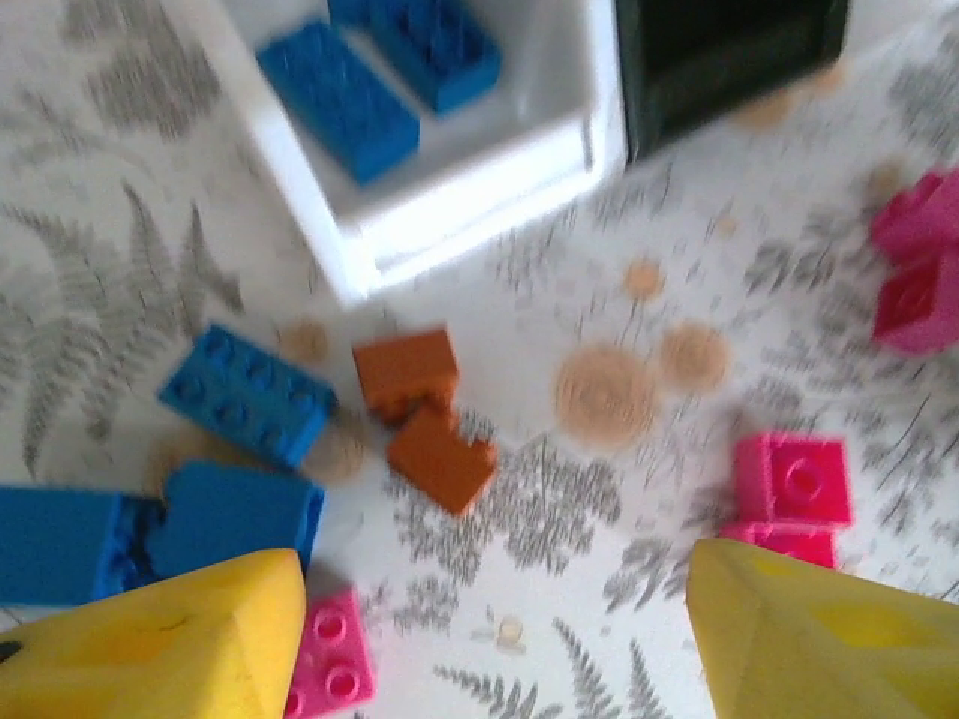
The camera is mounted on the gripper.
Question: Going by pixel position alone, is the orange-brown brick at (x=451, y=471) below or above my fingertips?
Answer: Above.

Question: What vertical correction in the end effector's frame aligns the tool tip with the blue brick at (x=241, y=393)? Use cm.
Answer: Down 2.0 cm.

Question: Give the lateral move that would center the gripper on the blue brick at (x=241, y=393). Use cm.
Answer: Left 8.1 cm.

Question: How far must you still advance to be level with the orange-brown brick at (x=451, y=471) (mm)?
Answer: 78 mm.

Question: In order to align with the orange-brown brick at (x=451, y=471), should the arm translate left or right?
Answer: Left.

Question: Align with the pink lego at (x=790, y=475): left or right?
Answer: Right.

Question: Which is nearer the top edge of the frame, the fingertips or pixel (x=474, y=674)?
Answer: The fingertips.

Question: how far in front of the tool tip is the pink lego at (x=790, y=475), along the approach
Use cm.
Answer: 9.8 cm.

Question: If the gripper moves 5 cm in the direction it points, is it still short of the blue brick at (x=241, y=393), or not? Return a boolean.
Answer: True

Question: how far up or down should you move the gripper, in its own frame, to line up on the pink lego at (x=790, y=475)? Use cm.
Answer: Down 5.4 cm.

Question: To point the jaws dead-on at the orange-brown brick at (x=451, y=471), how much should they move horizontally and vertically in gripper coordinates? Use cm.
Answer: Left 1.2 cm and down 3.8 cm.

